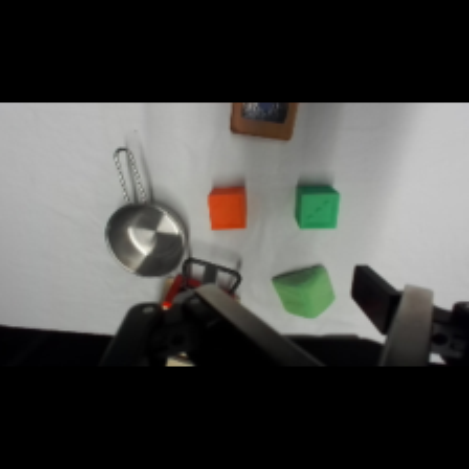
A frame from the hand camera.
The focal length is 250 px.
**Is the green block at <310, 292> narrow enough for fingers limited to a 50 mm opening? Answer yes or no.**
No

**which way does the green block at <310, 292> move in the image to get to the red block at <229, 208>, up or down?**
up

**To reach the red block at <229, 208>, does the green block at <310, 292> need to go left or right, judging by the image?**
left

